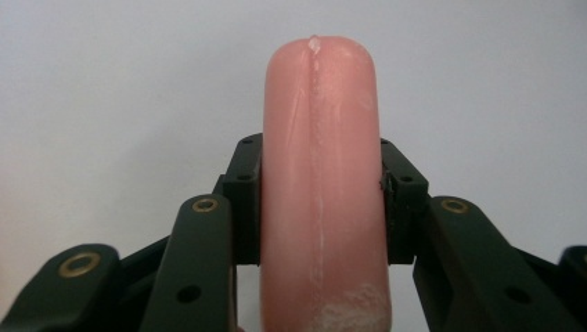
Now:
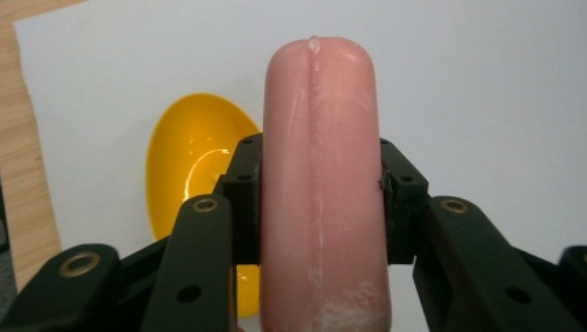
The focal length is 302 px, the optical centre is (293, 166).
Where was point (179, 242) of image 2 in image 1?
on the gripper
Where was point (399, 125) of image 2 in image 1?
[165, 111]
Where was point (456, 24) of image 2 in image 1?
out of view
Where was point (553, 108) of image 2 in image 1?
[367, 42]
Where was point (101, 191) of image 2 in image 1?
out of view
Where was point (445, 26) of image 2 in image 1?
out of view
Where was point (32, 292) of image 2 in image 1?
on the gripper
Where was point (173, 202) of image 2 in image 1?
out of view
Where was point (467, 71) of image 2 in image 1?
[258, 16]
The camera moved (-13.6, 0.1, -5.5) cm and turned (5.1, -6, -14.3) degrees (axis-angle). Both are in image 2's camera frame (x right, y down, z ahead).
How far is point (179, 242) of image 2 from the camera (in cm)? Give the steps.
Match in image 1: it moves with the camera, so can't triangulate
Estimated depth ≈ 5.6 cm
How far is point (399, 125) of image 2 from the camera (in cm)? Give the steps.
Match in image 1: (165, 111)
Lens distortion: small
With the camera's turn undone = (165, 111) rotated by (-5.1, 6, 14.3) degrees = (215, 115)
Disparity in x = 215 - 399 = -184 px
Pixels from centre = 215 - 293 = -78 px
Depth = (focal length × move right - pixels from centre × move ahead) / disparity = (302 × (-13.6) - (-78) × (-5.5)) / (-184) = (-4107.2 - 429) / (-184) = -4536.2 / (-184) = 24.7 cm
